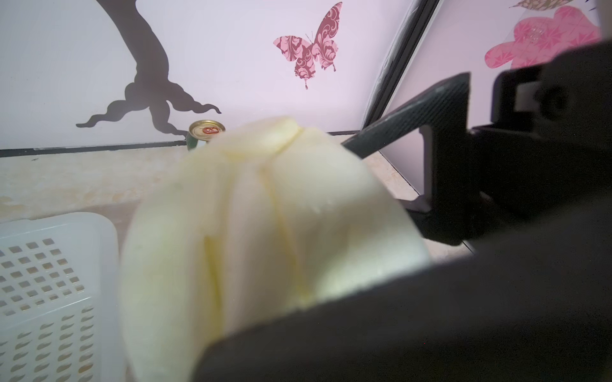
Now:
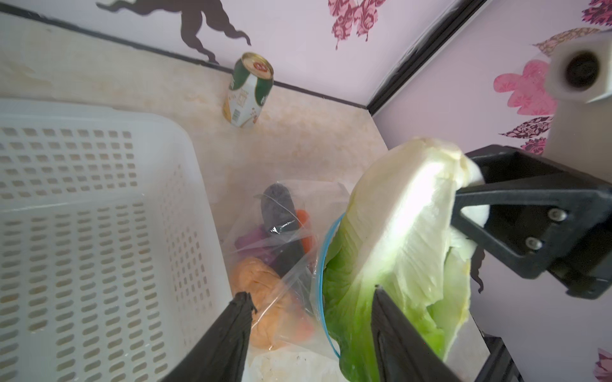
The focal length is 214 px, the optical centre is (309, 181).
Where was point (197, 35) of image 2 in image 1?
[168, 121]
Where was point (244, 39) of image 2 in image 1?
[213, 110]
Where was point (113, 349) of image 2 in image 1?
out of view
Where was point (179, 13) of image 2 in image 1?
[147, 109]
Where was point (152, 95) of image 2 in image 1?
[122, 187]
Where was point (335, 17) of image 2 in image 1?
[293, 61]
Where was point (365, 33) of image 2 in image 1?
[331, 64]
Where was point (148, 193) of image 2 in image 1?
[100, 293]
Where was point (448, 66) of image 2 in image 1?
[429, 63]
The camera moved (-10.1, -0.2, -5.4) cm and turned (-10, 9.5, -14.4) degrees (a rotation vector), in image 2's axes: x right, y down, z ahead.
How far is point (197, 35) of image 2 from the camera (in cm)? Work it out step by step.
Match in image 1: (168, 121)
Lens distortion: small, but non-square pixels can throw off triangulation
Estimated depth ≈ 43.4 cm
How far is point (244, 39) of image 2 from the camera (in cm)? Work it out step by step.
Match in image 1: (213, 110)
Lens distortion: small, but non-square pixels can throw off triangulation
Estimated depth ≈ 47.4 cm
